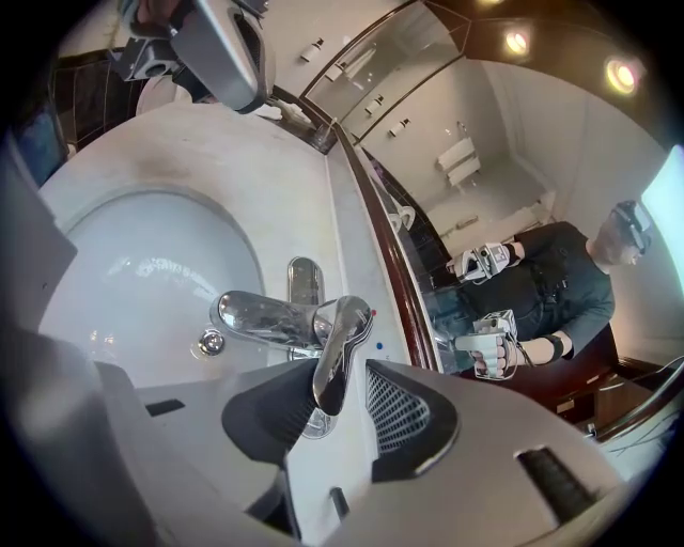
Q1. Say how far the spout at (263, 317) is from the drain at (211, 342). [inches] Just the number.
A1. 10.4

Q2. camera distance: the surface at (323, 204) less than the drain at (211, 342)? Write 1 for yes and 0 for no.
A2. 0

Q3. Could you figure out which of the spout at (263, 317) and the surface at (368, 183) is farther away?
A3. surface at (368, 183)

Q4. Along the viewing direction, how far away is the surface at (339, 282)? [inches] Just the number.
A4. 12.7

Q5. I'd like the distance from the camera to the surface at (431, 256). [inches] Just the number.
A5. 65.4

